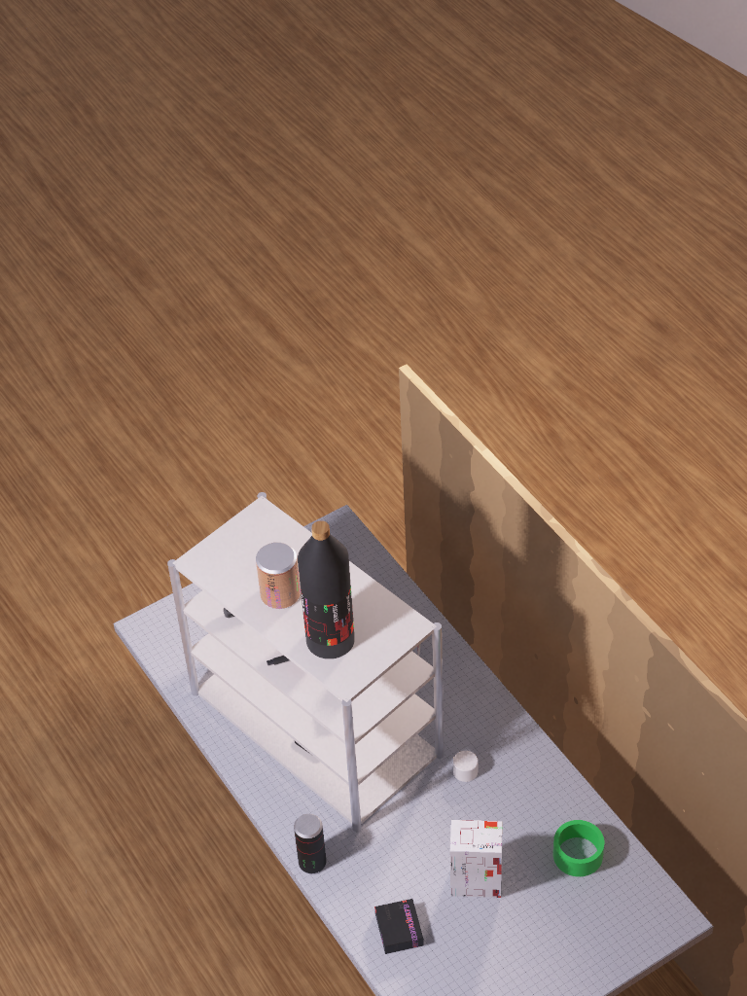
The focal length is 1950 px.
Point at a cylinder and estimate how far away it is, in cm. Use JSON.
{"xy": [465, 765], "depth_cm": 377.1}
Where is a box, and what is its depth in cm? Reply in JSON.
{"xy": [476, 858], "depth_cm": 352.2}
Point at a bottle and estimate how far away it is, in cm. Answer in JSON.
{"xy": [326, 593], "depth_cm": 334.8}
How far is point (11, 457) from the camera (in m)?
5.295
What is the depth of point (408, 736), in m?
3.694
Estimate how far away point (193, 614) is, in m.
3.738
